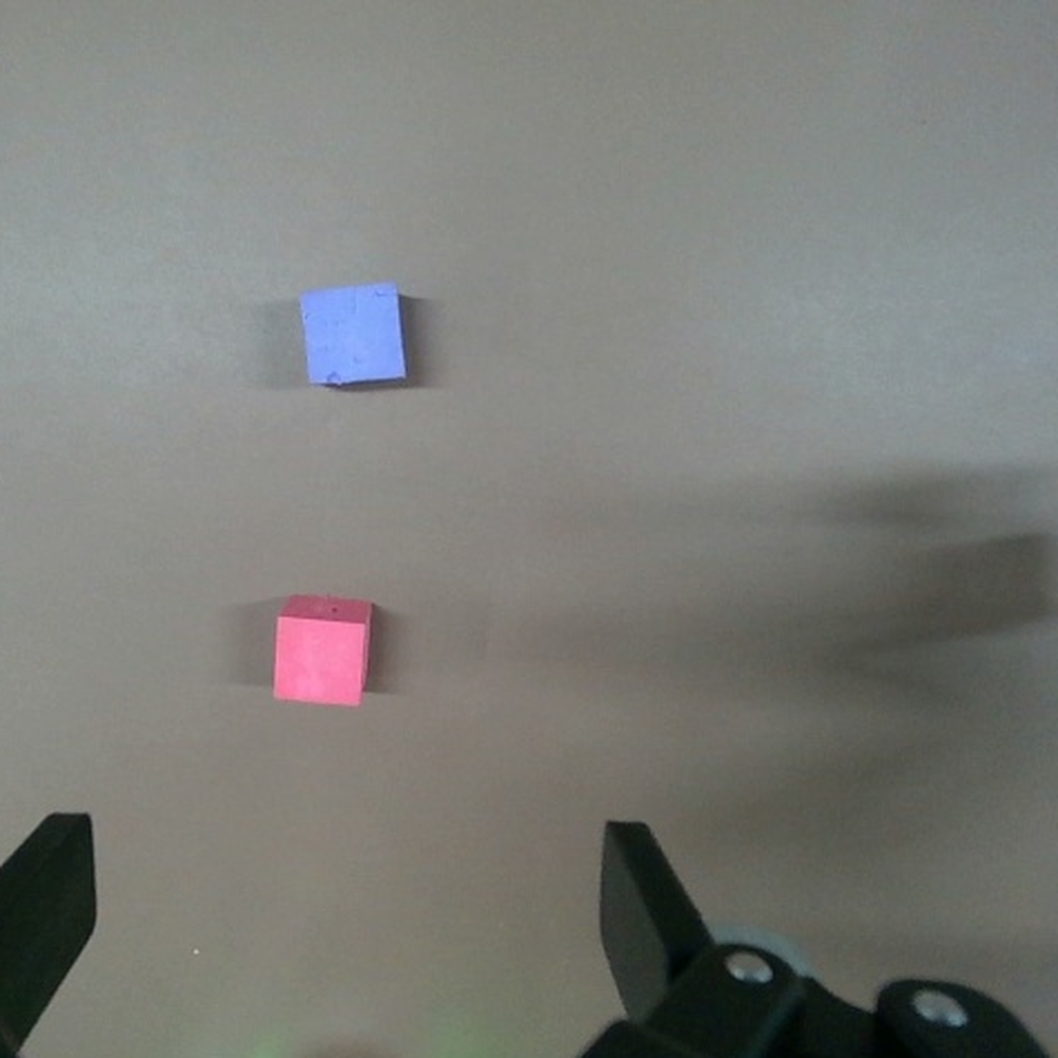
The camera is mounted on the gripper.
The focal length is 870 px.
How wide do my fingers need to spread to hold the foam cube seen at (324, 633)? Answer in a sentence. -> It's about 6.1 cm across.
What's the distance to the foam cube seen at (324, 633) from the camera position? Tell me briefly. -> Looks like 58.4 cm.
